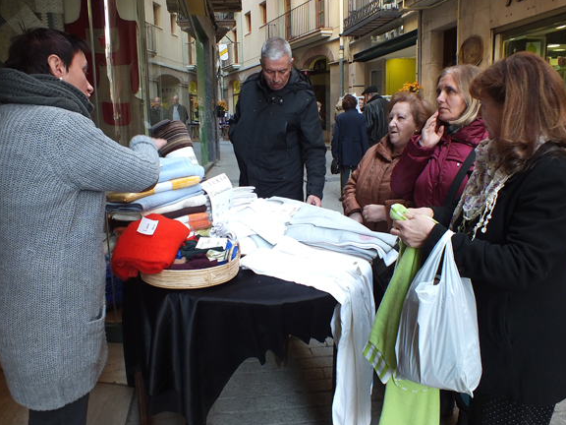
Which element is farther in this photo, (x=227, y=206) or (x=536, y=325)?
(x=227, y=206)

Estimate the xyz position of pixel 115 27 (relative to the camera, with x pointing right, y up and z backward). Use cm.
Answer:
(-123, 135, -333)

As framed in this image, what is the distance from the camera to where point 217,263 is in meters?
1.75

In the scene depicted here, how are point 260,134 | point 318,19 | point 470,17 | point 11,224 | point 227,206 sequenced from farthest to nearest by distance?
point 318,19 → point 470,17 → point 260,134 → point 227,206 → point 11,224

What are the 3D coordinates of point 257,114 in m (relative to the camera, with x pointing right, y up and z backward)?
(-0.18, 0.71, -3.36)

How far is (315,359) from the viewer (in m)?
3.17

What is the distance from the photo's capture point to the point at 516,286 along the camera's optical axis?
1476mm

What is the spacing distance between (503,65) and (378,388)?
2007 mm

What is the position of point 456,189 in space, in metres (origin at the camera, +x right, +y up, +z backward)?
(0.80, 0.11, -2.20)

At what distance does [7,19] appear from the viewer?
338 centimetres

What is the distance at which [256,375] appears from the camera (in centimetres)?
298

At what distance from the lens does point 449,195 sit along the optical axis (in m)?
2.23

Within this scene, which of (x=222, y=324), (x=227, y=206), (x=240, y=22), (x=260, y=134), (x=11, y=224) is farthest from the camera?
(x=240, y=22)

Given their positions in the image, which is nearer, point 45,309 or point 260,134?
point 45,309

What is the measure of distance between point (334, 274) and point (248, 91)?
197cm

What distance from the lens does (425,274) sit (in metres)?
1.56

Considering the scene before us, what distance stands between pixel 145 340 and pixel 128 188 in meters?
0.75

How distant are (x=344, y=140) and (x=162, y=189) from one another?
619cm

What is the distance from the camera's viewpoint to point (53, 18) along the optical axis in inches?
130

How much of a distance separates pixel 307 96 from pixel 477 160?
1.76 meters

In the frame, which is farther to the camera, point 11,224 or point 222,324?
point 222,324

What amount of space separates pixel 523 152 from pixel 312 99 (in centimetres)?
205

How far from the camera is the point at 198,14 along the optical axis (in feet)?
34.1
